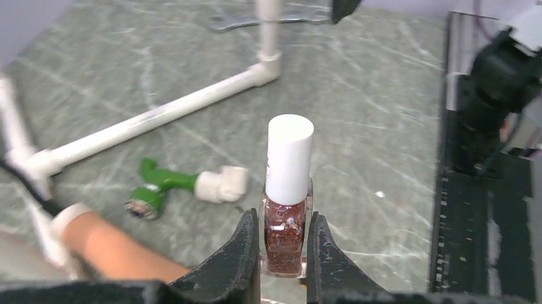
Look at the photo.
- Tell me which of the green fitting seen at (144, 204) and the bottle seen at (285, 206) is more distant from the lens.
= green fitting
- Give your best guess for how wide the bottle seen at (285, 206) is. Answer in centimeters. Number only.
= 2
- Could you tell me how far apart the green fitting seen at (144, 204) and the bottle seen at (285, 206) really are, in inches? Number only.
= 14
